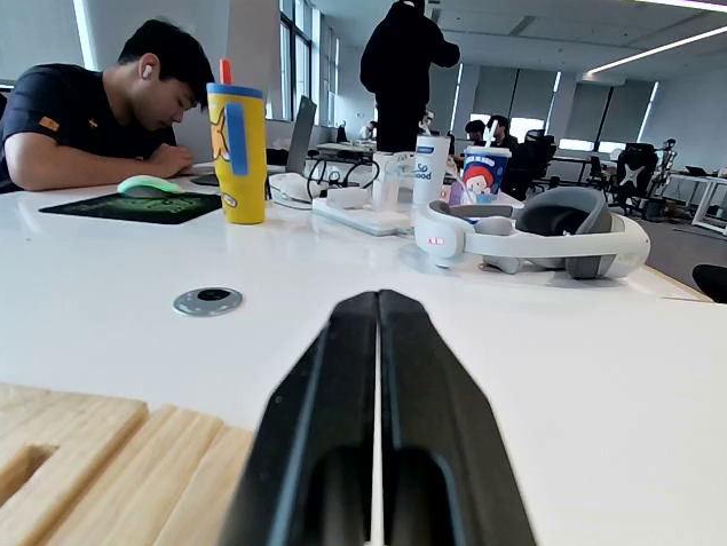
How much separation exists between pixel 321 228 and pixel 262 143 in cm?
16.4

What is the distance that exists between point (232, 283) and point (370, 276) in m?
0.15

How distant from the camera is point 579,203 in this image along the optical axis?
492 millimetres

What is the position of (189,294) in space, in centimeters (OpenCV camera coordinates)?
(-16.2, 2.1, 32.7)

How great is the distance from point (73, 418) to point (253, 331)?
13.4 cm

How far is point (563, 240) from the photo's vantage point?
40.1 cm

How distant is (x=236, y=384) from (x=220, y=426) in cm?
5.9

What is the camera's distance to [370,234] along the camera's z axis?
0.61m

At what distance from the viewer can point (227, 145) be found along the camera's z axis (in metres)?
0.55

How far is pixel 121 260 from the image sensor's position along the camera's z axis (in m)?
0.41

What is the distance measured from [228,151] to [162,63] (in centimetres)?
63.2

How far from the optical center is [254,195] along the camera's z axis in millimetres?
598

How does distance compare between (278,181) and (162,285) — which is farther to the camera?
(278,181)

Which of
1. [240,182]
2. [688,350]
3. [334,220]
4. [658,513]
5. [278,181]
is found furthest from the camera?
[278,181]

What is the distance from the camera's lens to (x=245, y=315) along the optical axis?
307mm

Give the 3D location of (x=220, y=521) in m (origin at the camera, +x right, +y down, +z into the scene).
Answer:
(-0.052, 0.090, 0.123)

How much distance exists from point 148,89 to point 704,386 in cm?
122.9

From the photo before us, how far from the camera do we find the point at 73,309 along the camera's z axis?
0.965ft

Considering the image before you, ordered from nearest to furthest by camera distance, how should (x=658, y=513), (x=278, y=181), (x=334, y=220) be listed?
(x=658, y=513), (x=334, y=220), (x=278, y=181)

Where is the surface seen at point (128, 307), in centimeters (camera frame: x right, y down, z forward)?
(-20.4, 3.0, 30.5)

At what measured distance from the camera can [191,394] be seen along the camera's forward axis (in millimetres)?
208

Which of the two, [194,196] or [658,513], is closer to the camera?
[658,513]

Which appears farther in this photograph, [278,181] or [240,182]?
[278,181]
